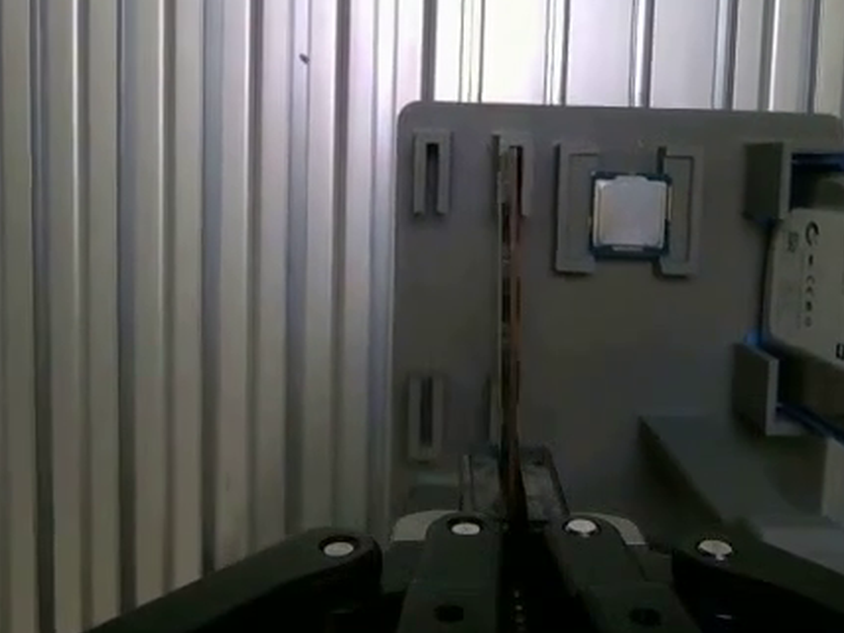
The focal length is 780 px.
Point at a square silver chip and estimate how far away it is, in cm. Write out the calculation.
Pixel: (630, 200)
Opposite edges: (631, 174), (631, 255)
Size in pixels = 255 − 174 = 81 px
Real size ≈ 3.6 cm
Distance from the camera = focal length × real size ÷ size in pixels = 780 × 3.6 ÷ 81 = 34.7 cm
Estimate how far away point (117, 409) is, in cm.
36.7
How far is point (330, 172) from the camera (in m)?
0.362
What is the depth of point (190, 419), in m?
0.370
